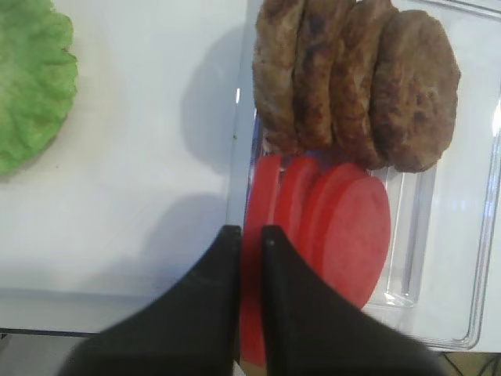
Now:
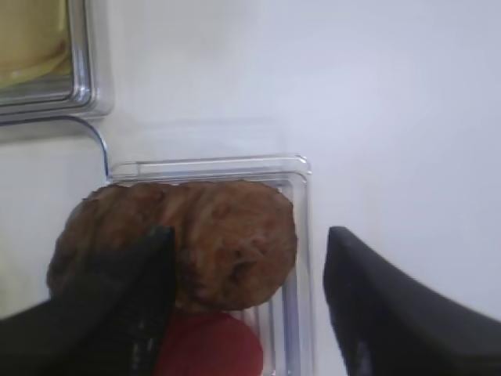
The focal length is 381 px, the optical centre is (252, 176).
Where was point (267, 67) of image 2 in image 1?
out of view
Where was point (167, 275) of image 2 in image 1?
on the gripper
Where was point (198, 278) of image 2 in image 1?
[395, 101]
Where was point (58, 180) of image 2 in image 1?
out of view
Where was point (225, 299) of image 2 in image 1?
[406, 142]
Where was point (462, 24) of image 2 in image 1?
out of view
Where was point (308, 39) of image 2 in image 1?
out of view
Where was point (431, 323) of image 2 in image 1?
on the gripper
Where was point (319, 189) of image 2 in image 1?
[475, 74]
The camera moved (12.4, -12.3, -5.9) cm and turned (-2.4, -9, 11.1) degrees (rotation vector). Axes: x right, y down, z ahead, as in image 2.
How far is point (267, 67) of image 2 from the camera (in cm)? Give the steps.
Match in image 1: out of view, so can't triangulate
Estimated depth ≈ 29.4 cm
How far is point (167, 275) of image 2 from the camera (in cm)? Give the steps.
Match in image 1: it moves with the camera, so can't triangulate
Estimated depth ≈ 11.2 cm
